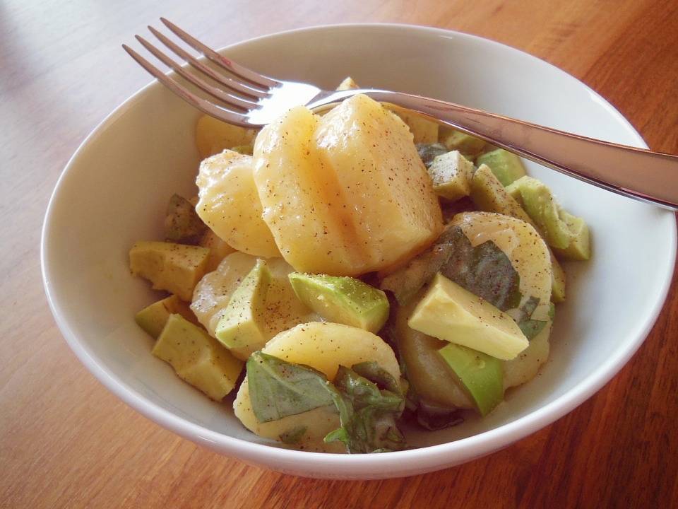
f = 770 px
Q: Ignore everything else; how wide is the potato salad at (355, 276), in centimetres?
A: 11.4 cm wide.
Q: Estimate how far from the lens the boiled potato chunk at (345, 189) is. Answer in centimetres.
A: About 19.0 cm.
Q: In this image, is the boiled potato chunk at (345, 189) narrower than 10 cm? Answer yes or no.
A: yes
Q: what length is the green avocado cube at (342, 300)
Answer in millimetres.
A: Approximately 25 mm.
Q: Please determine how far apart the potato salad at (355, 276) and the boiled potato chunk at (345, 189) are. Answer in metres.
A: Straight line: 0.023 m.
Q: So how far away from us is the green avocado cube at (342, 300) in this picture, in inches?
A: Around 7.2 in.
